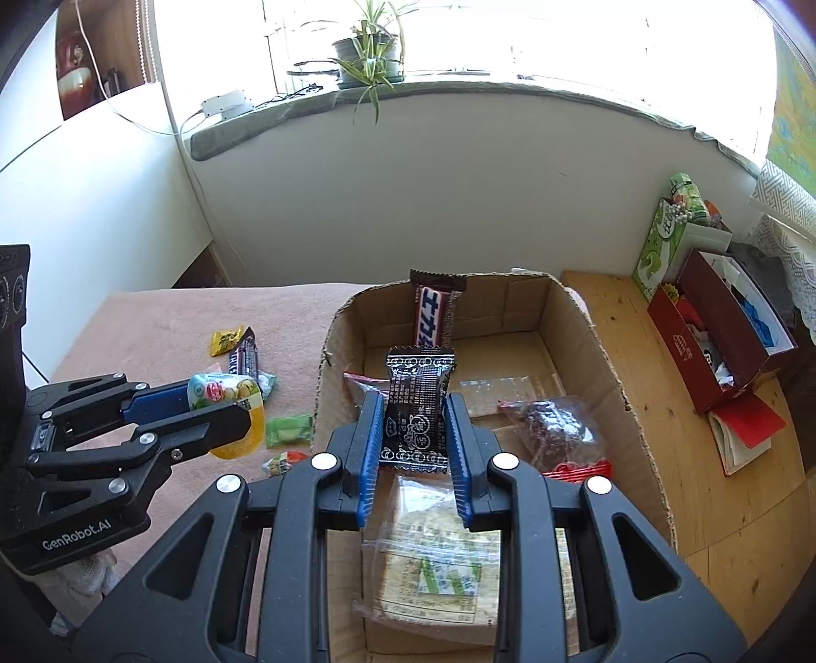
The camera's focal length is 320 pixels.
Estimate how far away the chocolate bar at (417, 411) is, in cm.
12.6
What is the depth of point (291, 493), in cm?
6.3
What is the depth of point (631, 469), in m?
0.129
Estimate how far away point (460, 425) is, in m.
0.095
